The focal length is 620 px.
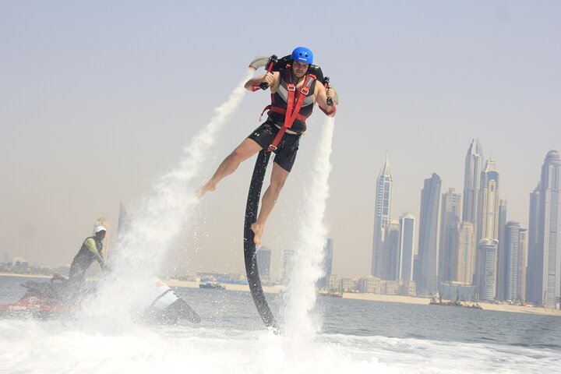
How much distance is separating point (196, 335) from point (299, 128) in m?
5.36

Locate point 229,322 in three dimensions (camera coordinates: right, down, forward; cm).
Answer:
(-166, 442, 2014)

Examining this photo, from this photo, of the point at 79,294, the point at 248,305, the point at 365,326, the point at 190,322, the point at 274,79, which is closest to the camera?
the point at 274,79

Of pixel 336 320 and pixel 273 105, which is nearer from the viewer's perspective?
pixel 273 105

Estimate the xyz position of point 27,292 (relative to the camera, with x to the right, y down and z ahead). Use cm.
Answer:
(-567, 237, 1388)

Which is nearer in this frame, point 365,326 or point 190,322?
point 190,322

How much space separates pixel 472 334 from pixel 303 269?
31480mm

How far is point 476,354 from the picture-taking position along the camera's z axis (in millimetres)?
12250

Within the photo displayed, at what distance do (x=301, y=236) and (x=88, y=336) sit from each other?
338 centimetres

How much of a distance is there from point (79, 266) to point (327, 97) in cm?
706

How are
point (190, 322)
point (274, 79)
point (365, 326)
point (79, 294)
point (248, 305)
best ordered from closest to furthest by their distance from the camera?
point (274, 79), point (79, 294), point (190, 322), point (365, 326), point (248, 305)

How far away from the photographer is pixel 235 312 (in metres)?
36.5

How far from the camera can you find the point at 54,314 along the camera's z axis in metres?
12.9

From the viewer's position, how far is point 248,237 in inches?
376

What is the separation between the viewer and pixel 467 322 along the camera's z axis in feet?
195

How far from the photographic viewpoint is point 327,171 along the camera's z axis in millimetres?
9398

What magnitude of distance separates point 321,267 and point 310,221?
0.71m

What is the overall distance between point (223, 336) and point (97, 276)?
9.39ft

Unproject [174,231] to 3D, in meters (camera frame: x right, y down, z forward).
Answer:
(-1.54, 0.65, 8.98)

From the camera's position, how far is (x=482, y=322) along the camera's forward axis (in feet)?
219

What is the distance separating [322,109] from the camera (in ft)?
28.7

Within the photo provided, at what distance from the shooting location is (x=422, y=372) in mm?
8094

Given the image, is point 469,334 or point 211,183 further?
point 469,334
